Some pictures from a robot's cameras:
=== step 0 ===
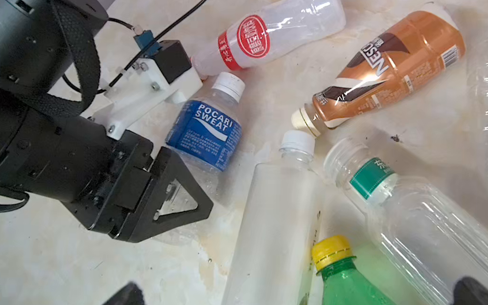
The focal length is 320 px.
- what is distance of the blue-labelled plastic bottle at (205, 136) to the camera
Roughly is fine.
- 304mm
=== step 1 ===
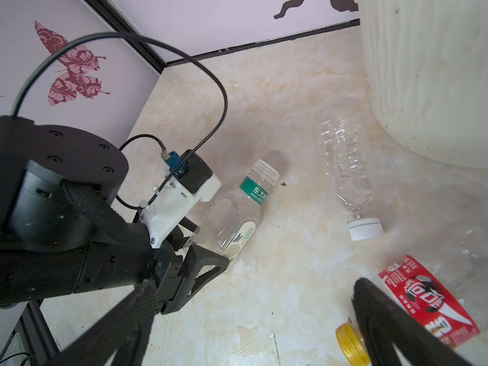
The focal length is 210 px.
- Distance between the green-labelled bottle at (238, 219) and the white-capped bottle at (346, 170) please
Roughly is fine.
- 154mm
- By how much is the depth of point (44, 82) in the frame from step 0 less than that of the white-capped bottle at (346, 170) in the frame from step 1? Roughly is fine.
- 64mm
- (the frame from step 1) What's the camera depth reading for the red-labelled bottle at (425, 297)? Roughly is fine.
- 149mm
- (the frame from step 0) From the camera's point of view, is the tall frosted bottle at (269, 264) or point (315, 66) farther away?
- point (315, 66)
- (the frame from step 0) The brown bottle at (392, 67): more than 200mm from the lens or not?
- yes
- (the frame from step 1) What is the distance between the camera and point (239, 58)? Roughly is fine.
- 482mm
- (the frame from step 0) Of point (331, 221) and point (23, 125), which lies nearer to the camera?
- point (23, 125)
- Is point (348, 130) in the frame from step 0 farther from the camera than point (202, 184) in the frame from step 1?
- yes
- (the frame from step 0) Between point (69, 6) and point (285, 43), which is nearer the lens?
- point (69, 6)
